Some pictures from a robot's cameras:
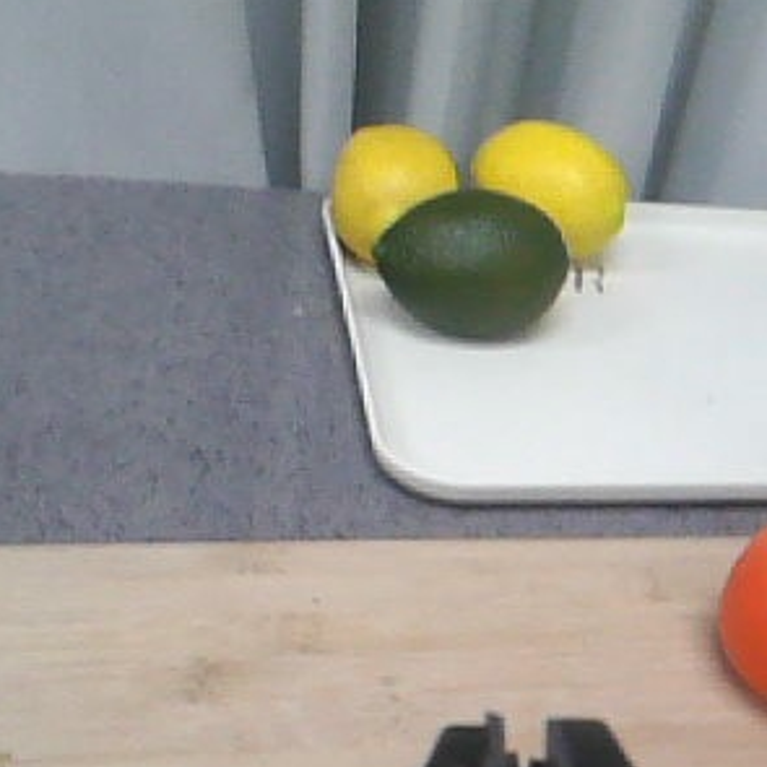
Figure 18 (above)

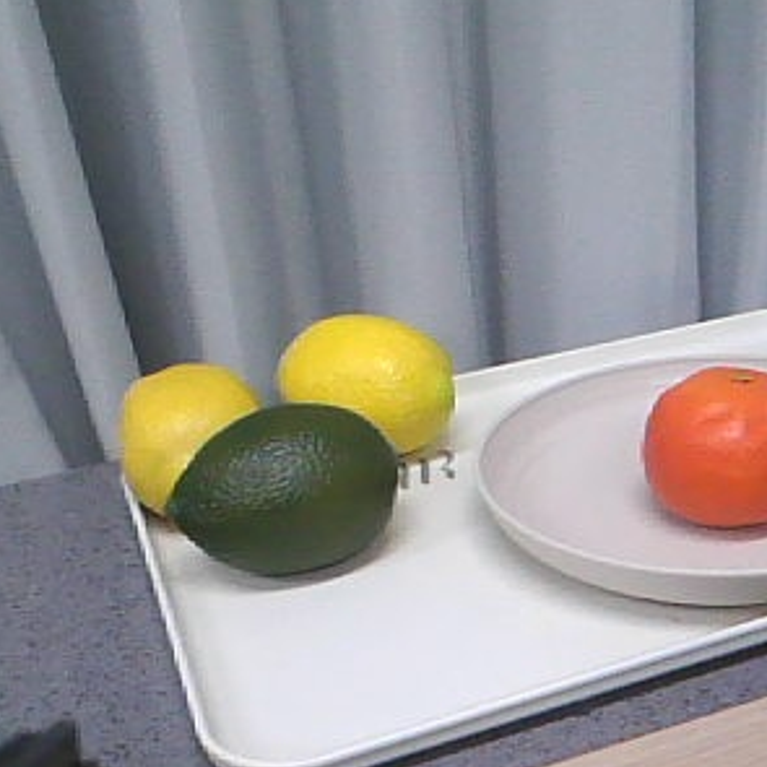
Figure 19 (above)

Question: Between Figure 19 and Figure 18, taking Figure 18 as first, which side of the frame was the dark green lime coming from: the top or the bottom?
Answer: the top

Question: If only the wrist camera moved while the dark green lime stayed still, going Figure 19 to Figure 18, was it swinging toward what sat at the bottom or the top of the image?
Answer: the bottom

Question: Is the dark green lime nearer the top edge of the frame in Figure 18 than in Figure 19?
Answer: yes

